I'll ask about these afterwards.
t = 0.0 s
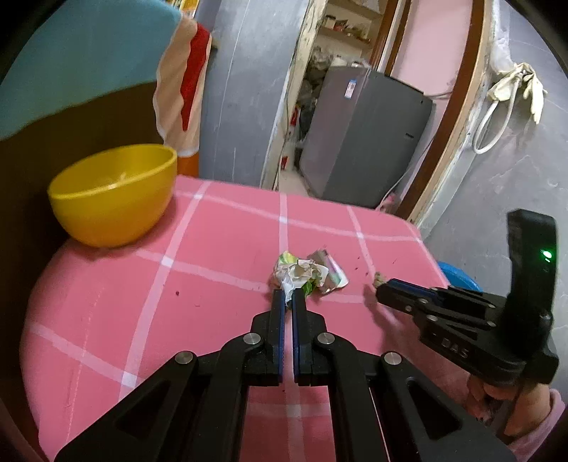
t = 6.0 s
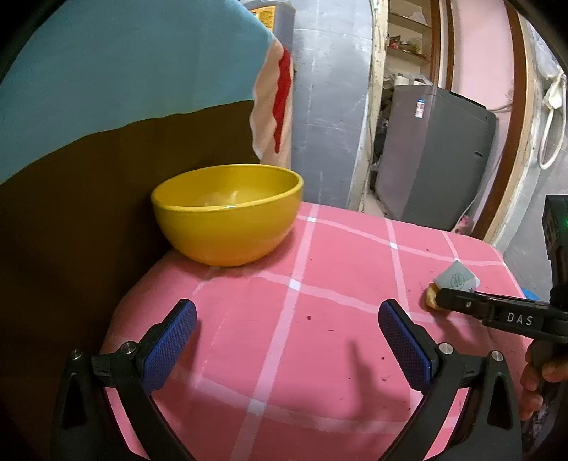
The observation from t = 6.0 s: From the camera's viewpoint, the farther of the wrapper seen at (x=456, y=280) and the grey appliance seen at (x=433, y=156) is the grey appliance.
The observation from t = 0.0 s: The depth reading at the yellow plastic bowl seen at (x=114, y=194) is 107mm.
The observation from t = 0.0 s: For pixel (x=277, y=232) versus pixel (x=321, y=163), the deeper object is pixel (x=321, y=163).
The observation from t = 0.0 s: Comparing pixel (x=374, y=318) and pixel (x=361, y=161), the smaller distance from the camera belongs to pixel (x=374, y=318).
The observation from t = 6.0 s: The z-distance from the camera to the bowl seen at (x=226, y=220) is 127mm.
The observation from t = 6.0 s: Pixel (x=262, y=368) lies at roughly 111mm from the camera.
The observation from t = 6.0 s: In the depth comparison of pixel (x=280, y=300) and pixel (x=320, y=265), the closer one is pixel (x=280, y=300).
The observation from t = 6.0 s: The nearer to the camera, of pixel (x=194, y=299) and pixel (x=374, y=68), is pixel (x=194, y=299).
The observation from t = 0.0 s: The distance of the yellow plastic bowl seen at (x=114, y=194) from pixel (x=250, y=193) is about 178mm.
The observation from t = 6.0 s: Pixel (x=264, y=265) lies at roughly 179mm from the camera.
